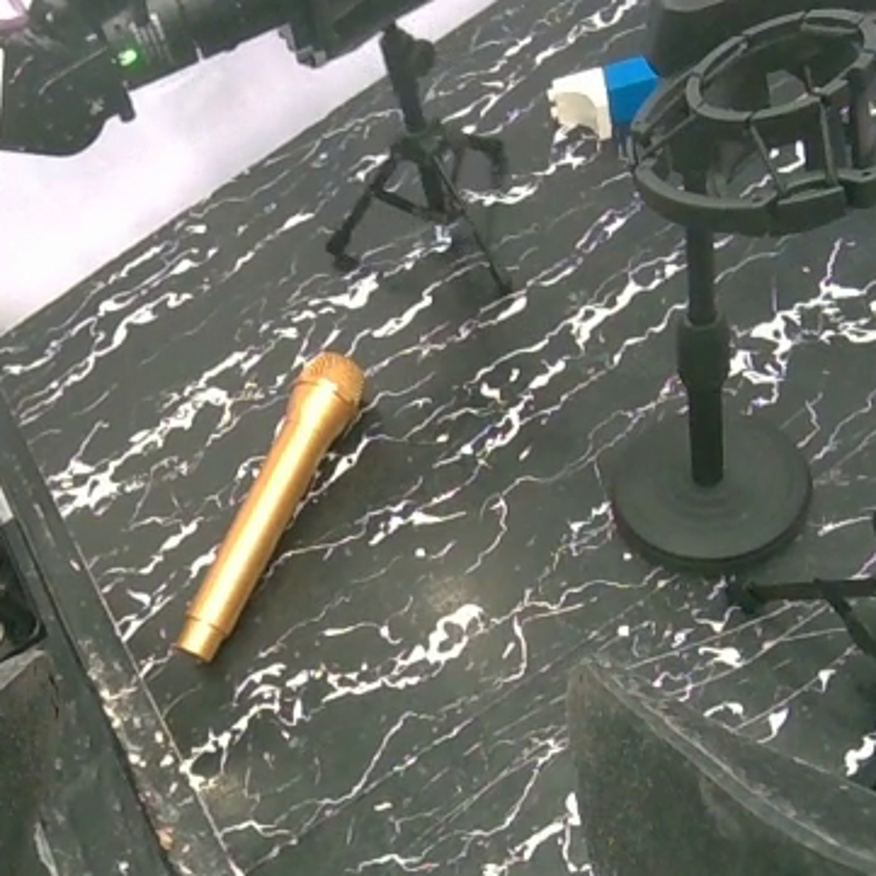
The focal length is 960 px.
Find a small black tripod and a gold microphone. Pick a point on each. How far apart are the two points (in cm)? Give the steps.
Small black tripod: at (425, 144), depth ≈ 69.1 cm
Gold microphone: at (328, 391), depth ≈ 65.1 cm
Offset in the image plane ≈ 20.1 cm
Depth offset = 69.1 - 65.1 = 4.0 cm
Straight-line distance = √(offset in the image plane² + depth offset²) = √(20.1² + 4.0²) = 20.5 cm
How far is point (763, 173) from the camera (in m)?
0.272
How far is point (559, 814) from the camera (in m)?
0.491
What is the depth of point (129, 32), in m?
0.515
